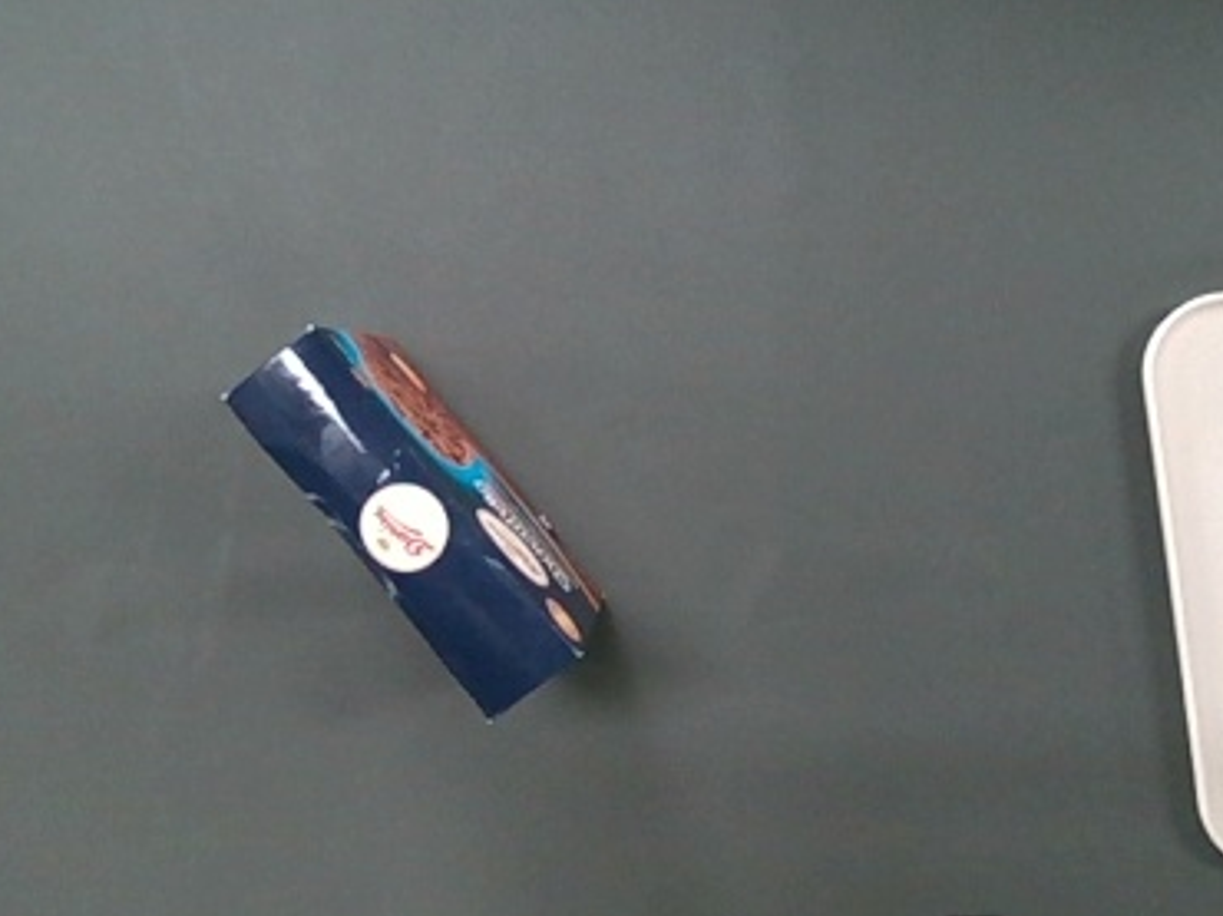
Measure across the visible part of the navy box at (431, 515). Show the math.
True size ≈ 15.4 cm
Endpoints: (291, 348), (561, 670)
Size in pixels = sqrt((561 - 291)^2 + (670 - 348)^2) = 420 px
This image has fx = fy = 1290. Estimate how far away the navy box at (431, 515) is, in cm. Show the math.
Depth = focal length * true size / size in pixels = 1290 * 15.4 / 420 = 47.3 cm
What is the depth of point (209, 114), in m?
0.575
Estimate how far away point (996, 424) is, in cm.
58.0
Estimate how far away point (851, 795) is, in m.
0.597
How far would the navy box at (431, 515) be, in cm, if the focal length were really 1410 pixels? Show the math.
Depth = focal length * true size / size in pixels = 1410 * 15.4 / 420 = 51.7 cm
